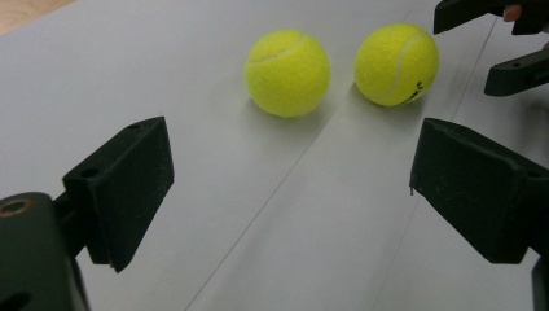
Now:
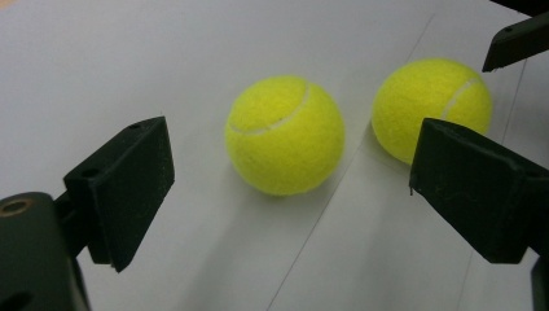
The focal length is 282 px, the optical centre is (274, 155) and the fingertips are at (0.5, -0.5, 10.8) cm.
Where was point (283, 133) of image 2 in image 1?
[286, 58]
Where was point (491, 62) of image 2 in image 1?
[438, 26]
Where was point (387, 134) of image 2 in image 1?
[363, 77]
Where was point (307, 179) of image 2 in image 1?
[302, 94]
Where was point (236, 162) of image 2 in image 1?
[252, 86]
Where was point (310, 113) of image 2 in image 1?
[304, 47]
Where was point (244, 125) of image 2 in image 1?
[259, 56]
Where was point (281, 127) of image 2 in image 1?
[284, 55]
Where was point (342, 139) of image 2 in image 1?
[327, 70]
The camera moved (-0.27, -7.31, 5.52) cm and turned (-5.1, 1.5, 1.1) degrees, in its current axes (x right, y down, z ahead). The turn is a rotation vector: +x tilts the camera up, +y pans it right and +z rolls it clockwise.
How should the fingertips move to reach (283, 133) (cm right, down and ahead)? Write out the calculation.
Same point in image 1: (286, 58)
Lens distortion: small
Without the rotation = (286, 58) rotated by (5.1, -1.5, -1.1) degrees = (277, 29)
Shift in y = 29 - 133 = -104 px
Pixels from centre = 29 - 155 = -126 px
Depth = (focal length * move down - pixels from centre * move ahead) / shift = (282 * (-7.31) - (-126) * 5.52) / (-104) = (-2061.42 - (-695.52)) / (-104) = -1365.9 / (-104) = 13.1 cm
Right of the camera = (x - centre x) * depth / focal length = (283 - 274) * 13.1 / 282 = 0.4 cm
Down from the camera = (y - centre y) * depth / focal length = (133 - 155) * 13.1 / 282 = -1.0 cm
Offset = (right, down, depth) - fingertips = (0.4, -1.0, 13.1) - (0.5, -0.5, 10.8) = (-0.1, -0.5, 2.3) cm
Between the fingers? no
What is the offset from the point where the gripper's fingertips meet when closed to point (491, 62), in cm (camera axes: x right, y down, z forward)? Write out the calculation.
Same point in image 1: (438, 26)
Lens distortion: small
Without the rotation = (438, 26) rotated by (5.1, -1.5, -1.1) degrees = (433, -7)
Shift in y = -7 - 62 = -69 px
Pixels from centre = -7 - 155 = -162 px
Depth = (focal length * move down - pixels from centre * move ahead) / shift = (282 * (-7.31) - (-162) * 5.52) / (-69) = (-2061.42 - (-894.24)) / (-69) = -1167.18 / (-69) = 16.9 cm
Right of the camera ~ 13.1 cm
Down from the camera ~ -5.7 cm
Offset = (right, down, depth) - fingertips = (13.1, -5.7, 16.9) - (0.5, -0.5, 10.8) = (12.6, -5.2, 6.1) cm
Between the fingers? no
